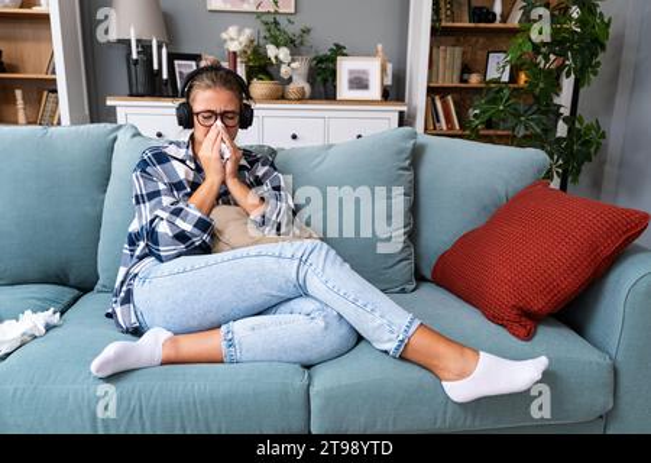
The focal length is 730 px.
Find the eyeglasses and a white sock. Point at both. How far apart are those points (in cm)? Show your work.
Eyeglasses: pixel (213, 117), depth ≈ 207.3 cm
White sock: pixel (496, 378), depth ≈ 170.9 cm
Offset in the image plane ≈ 97.9 cm
Depth offset = 207.3 − 170.9 = 36.4 cm
Total distance = √(offset in the image plane² + depth offset²) = √(97.9² + 36.4²) = 104.4 cm
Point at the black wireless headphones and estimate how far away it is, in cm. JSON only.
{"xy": [188, 86], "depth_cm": 210.3}
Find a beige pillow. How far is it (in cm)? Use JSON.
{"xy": [246, 232], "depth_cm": 199.4}
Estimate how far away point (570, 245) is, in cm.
185.3
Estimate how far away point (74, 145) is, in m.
2.235
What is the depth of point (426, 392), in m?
1.739
